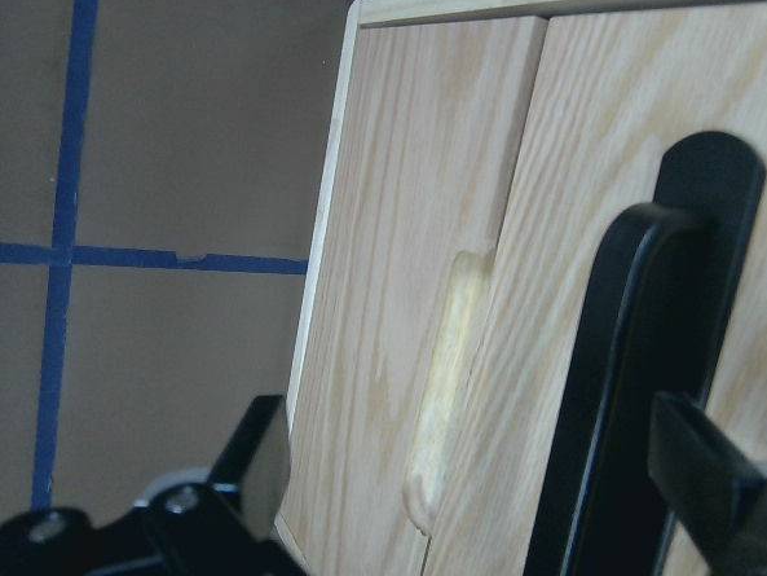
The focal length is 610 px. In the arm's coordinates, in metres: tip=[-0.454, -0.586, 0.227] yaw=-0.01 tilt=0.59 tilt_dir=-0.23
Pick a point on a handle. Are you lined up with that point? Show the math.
Handle: at (670, 255)
Going straight down, the gripper lands at: (233, 225)
Gap right in the image: about 0.044 m
Gap up in the image: about 0.040 m (measured in the arm's xy plane; from this camera angle, the point appears below the landing spot)
Image right, in the arm's axes = (cos(yaw), sin(yaw)) = (cos(-0.01), sin(-0.01)) = (1.000, -0.010)
Image up, in the arm's axes = (-sin(yaw), cos(yaw)) = (0.010, 1.000)
Move = gap right * image right + gap up * image up = 0.044 * (1.000, -0.010) + 0.040 * (0.010, 1.000) = (0.044, 0.040) m
Goal = tip + move = (-0.454, -0.586) + (0.044, 0.040) = (-0.410, -0.546) m
Length of the move = sqrt(0.044^2 + 0.040^2) = 0.059 m
Lined up (within 0.02 m)? 0.059 >= 0.02, so no
